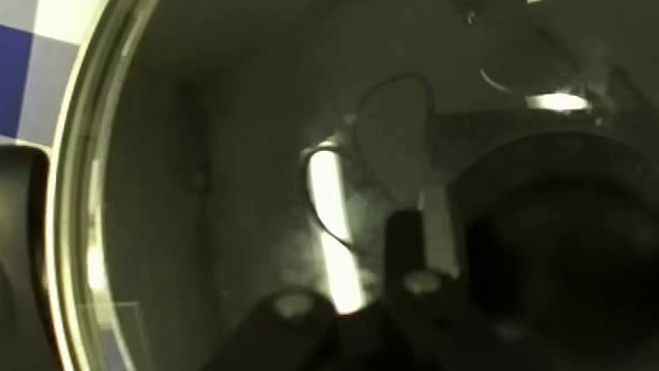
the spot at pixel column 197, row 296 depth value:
22.0cm
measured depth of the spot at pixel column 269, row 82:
21.3cm
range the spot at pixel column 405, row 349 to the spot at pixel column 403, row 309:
0.6cm
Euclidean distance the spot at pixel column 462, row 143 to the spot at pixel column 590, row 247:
6.2cm
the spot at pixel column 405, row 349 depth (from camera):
11.7cm
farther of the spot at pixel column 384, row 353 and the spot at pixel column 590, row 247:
The spot at pixel column 590, row 247
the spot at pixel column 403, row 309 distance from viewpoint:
12.0cm
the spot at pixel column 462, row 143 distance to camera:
20.4cm
